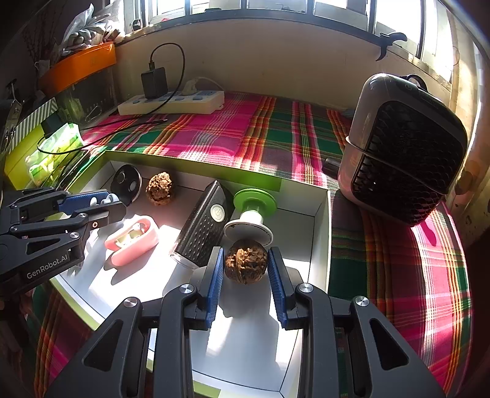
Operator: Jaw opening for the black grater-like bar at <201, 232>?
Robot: 2.8 centimetres
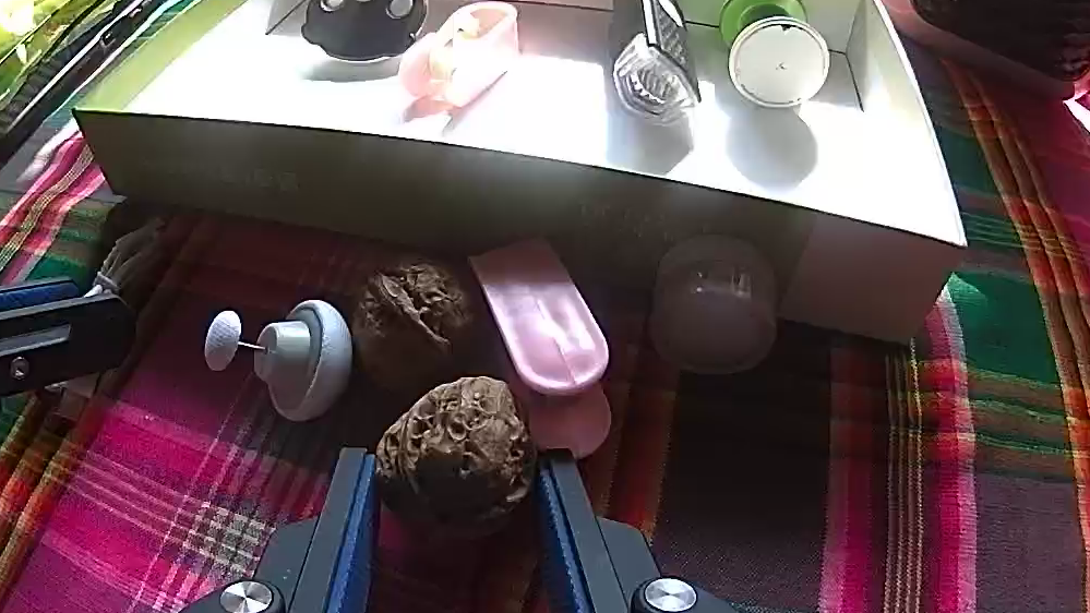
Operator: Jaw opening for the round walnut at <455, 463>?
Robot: 2.8 centimetres
